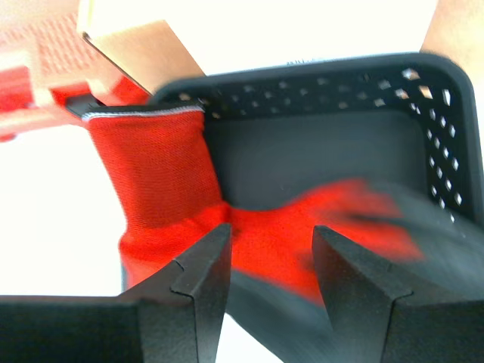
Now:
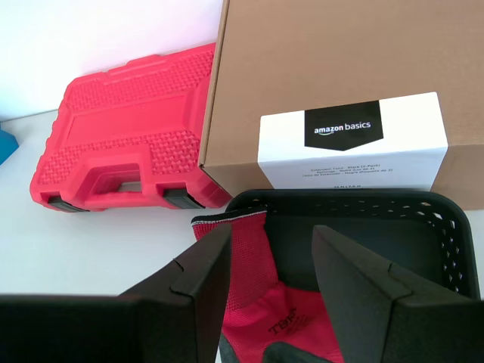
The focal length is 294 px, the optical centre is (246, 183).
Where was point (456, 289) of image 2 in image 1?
[448, 186]
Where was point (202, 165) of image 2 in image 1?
[86, 34]
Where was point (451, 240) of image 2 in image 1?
[444, 120]
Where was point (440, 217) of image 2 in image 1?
[429, 94]
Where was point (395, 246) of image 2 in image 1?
[369, 144]
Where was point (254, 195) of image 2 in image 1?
[180, 89]
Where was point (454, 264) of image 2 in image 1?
[446, 153]
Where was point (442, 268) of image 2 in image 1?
[427, 164]
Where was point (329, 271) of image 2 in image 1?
on the gripper
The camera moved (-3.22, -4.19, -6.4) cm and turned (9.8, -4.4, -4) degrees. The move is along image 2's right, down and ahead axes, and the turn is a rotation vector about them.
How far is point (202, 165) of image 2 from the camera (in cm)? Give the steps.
Same point in image 1: (86, 34)
Lens distortion: small
Corrected for the turn = (86, 34) rotated by (-9.8, 4.4, 4) degrees = (132, 88)
Parallax in y = 88 - 165 = -77 px
Pixels from centre = 88 - 183 = -95 px
Depth = (focal length · move down - pixels from centre · move ahead) / parallax = (294 · (-4.19) - (-95) · (-6.4)) / (-77) = (-1231.86 - 608) / (-77) = -1839.86 / (-77) = 23.9 cm
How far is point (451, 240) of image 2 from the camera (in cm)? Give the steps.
Same point in image 1: (444, 120)
Lens distortion: small
Corrected for the turn = (444, 120) rotated by (-9.8, 4.4, 4) degrees = (477, 184)
Parallax in y = 184 - 240 = -56 px
Pixels from centre = 184 - 183 = 1 px
Depth = (focal length · move down - pixels from centre · move ahead) / parallax = (294 · (-4.19) - 1 · (-6.4)) / (-56) = (-1231.86 - (-6.4)) / (-56) = -1225.46 / (-56) = 21.9 cm
